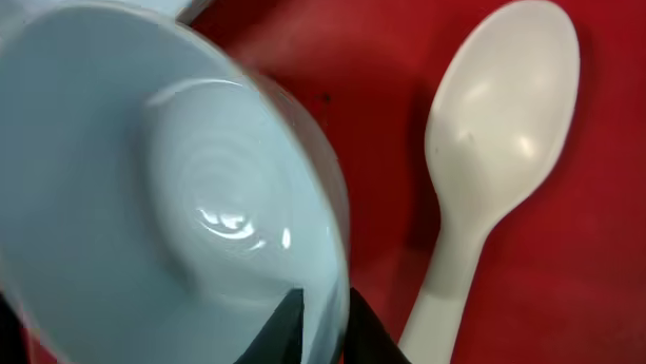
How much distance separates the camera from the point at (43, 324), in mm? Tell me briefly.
The depth of the point at (43, 324) is 110 mm.
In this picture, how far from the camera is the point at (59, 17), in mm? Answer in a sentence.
The range from the camera to the point at (59, 17) is 88 mm.
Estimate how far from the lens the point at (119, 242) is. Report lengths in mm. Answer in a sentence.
The photo places the point at (119, 242) at a depth of 127 mm.
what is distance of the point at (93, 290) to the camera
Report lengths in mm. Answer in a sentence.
The point at (93, 290) has a depth from the camera of 120 mm.
